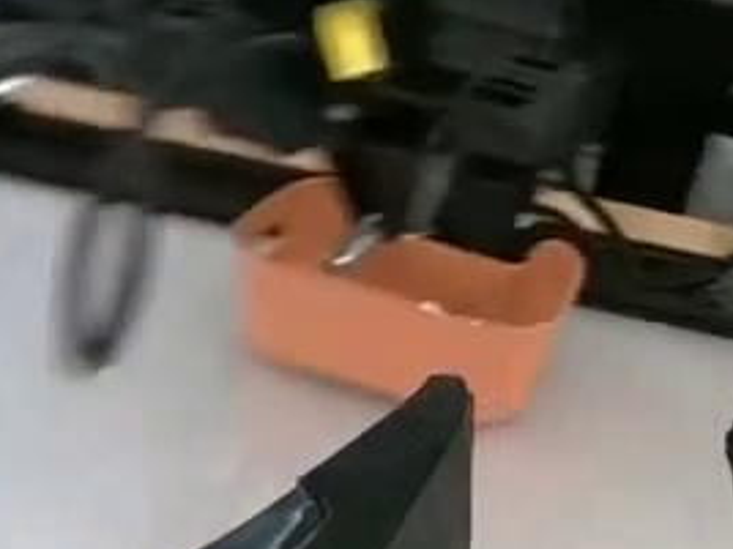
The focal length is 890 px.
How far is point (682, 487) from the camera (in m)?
0.391
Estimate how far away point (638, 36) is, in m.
0.834
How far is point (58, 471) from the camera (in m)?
0.334
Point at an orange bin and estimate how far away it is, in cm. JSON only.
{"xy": [433, 310], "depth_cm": 39.0}
